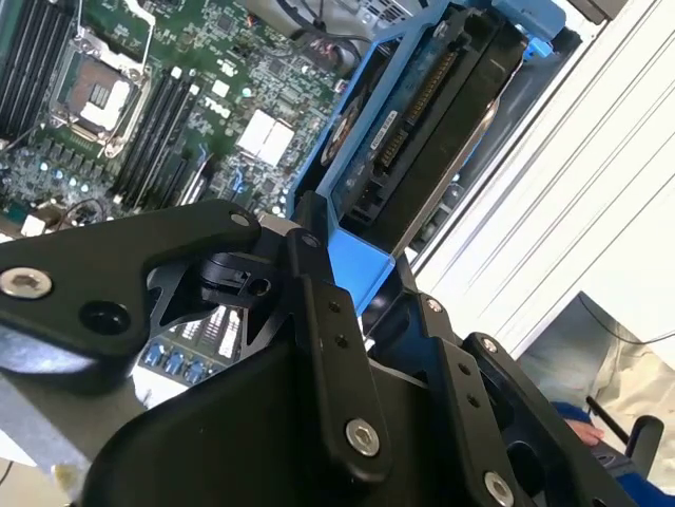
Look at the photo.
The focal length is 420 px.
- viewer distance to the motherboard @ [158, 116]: 40.9cm
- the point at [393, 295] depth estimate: 12.8cm
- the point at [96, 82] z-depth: 39.9cm
